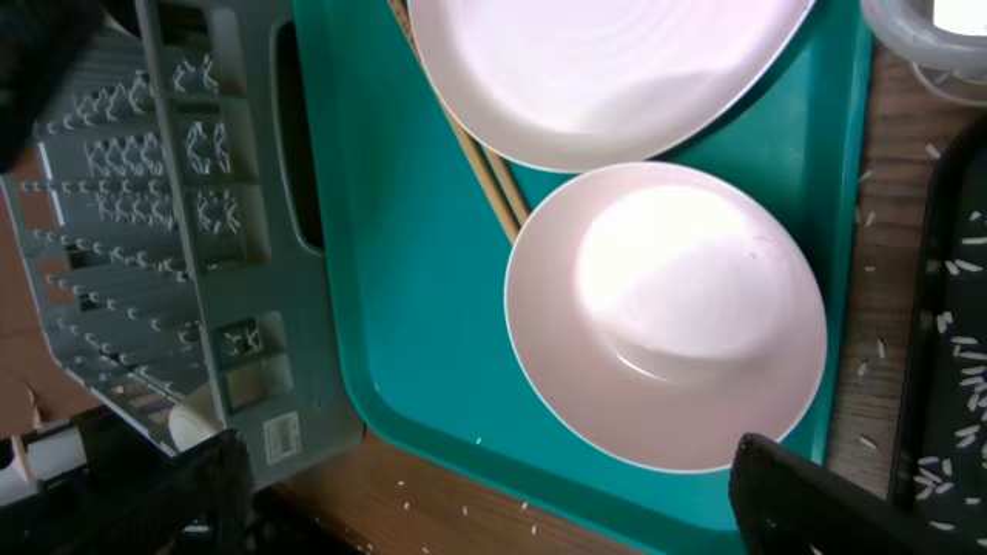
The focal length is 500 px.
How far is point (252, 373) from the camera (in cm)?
33.3
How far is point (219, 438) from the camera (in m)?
0.087
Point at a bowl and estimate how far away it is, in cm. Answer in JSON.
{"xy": [663, 299], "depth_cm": 22.3}
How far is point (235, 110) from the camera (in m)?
0.307
